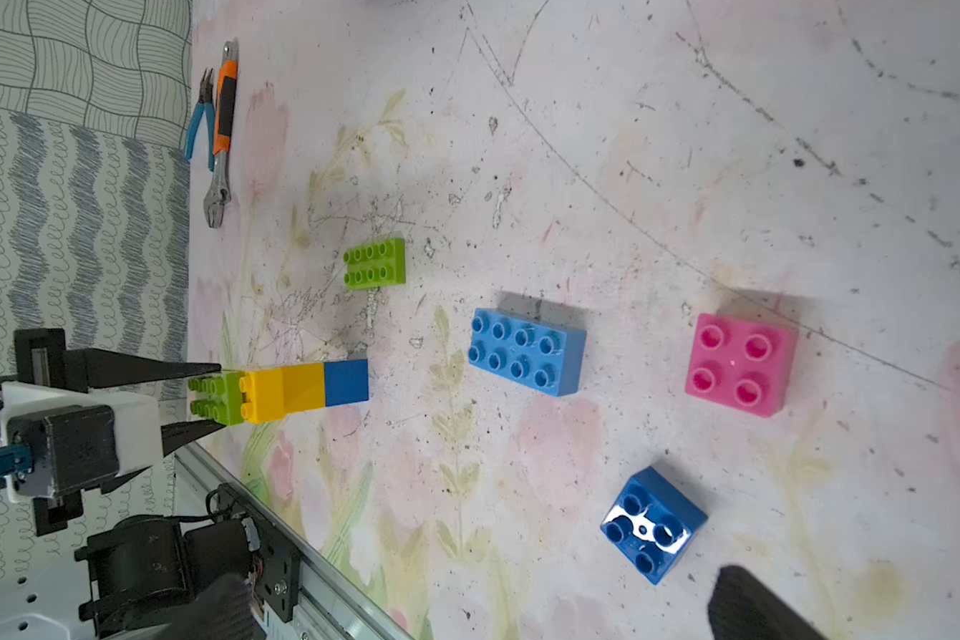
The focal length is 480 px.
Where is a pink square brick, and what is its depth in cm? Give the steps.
Location: (741, 354)
Endpoints: (731, 407), (748, 322)
Apparent size = √((748 - 731)² + (407 - 322)²) = 87 px
Physical size ≈ 3.1 cm
Distance from the camera = focal length · physical size / apparent size = 480 · 3.1 / 87 = 17.1 cm
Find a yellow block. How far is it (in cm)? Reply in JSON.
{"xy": [263, 389], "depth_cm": 31.3}
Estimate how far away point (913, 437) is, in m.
0.17
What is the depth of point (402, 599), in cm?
36.3
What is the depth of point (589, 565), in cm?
25.2
